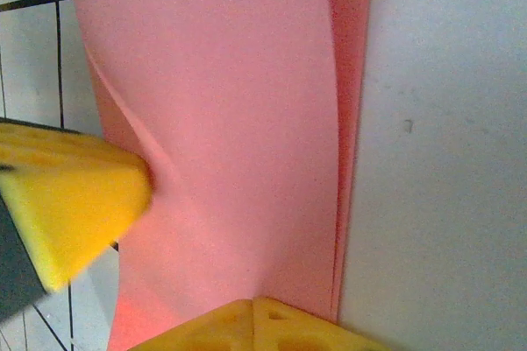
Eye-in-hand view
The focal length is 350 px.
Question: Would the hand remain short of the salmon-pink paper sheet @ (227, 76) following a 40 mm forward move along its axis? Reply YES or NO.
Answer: NO

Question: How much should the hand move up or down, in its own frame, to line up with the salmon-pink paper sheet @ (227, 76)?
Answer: 60 mm up

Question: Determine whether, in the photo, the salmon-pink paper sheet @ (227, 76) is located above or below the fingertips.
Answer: above

